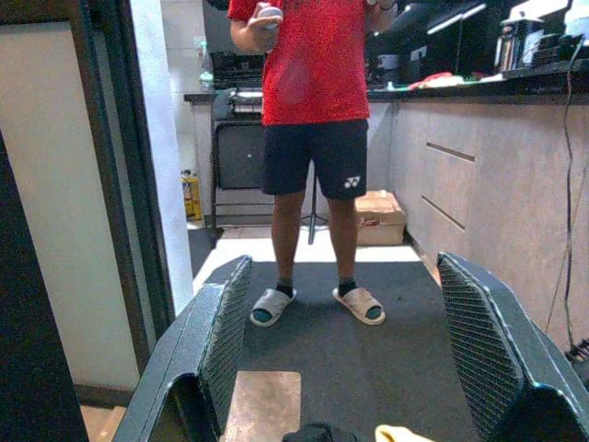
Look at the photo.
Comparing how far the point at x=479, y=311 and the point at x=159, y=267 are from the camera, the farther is the point at x=159, y=267.
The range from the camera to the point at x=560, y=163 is 85.6 centimeters.
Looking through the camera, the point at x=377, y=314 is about 133.1 centimeters away.
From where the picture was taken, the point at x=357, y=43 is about 114.7 centimeters away.
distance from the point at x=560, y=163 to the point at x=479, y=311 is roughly 96.7 centimeters
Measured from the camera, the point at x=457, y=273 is 9.8 centimeters away.
